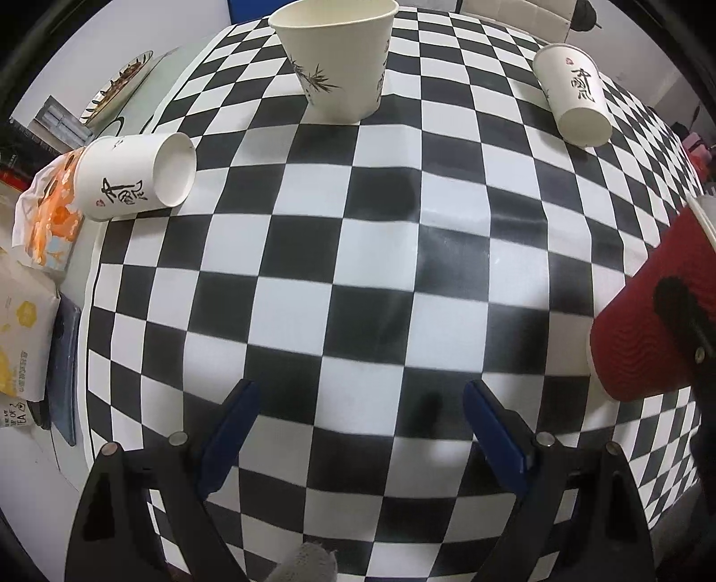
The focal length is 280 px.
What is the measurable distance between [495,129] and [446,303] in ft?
0.475

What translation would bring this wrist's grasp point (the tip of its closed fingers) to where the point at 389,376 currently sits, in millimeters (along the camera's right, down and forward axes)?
(16, 3, 8)

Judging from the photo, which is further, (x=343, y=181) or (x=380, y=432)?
(x=343, y=181)

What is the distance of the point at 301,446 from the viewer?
0.135m

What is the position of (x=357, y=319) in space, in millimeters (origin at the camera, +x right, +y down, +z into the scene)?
(0, 9, 144)

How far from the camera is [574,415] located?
12.7 cm

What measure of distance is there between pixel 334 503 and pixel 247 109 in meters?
0.293

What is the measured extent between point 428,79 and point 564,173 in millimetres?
136

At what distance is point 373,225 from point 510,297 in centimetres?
8.9

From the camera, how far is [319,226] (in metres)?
0.153

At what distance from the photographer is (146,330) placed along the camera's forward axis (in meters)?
0.150

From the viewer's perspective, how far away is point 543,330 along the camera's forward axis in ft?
0.450

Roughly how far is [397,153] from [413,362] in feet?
0.424

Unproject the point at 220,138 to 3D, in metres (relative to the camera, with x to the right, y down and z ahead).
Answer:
(-0.110, -0.132, 0.171)

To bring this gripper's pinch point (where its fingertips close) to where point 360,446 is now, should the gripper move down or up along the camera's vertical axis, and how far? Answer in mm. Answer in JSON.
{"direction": "down", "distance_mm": 42}

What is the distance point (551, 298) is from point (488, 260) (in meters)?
0.049

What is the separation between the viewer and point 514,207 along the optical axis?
0.489ft

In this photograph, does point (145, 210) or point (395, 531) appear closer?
point (395, 531)

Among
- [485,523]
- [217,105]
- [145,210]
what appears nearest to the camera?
[485,523]

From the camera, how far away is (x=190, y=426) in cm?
13.8

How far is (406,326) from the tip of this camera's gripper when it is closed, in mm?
36

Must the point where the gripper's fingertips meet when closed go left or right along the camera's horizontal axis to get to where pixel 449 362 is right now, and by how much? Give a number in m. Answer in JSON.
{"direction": "right", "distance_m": 0.048}

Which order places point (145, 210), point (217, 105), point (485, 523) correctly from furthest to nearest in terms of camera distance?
point (217, 105) > point (145, 210) > point (485, 523)

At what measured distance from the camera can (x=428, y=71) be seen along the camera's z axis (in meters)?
0.173

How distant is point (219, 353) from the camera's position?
0.145 metres

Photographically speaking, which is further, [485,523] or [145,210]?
[145,210]

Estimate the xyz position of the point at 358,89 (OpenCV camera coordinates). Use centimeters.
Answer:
(0.0, -13.3, 13.4)
